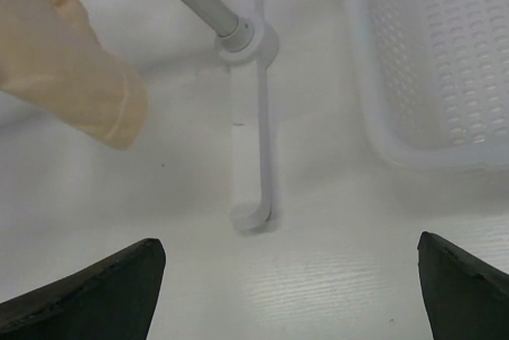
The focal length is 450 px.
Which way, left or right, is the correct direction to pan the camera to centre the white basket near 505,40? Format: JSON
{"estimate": "right"}
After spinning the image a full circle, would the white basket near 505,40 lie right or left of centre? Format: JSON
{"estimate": "right"}
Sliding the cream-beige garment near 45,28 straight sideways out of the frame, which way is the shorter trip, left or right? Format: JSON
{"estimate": "left"}
